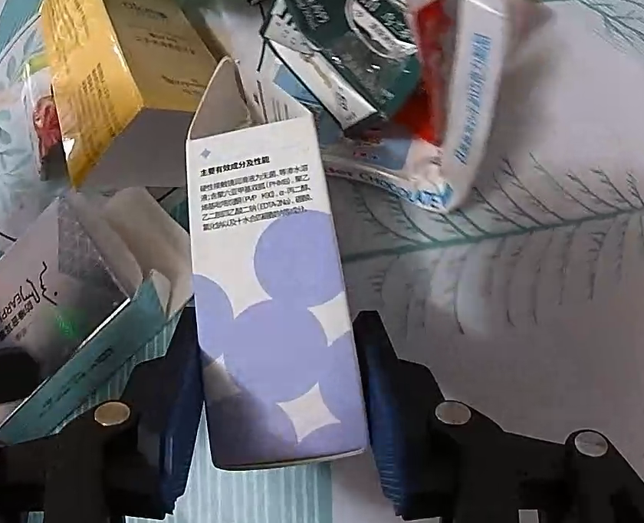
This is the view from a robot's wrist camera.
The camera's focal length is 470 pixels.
Input: distance point (400, 491) and point (20, 232)
(in mm)
Output: roughly 232 millimetres
Input: depth from camera for point (20, 232)
(in mm)
Output: roughly 216 millimetres
Input: How far back from the lens is point (400, 491), in mm?
Output: roughly 74 millimetres
Input: How far from the camera would you say point (551, 406) is, in mm?
Output: roughly 160 millimetres
Input: I wonder if point (24, 162) is further away from the camera than point (526, 152).
Output: yes
Input: Please tell me the depth of point (55, 258) as seen from the camera. (in mm)
Output: roughly 174 millimetres
Input: How far are point (55, 258) and point (551, 406) from each other, in mm?
Output: roughly 207 millimetres
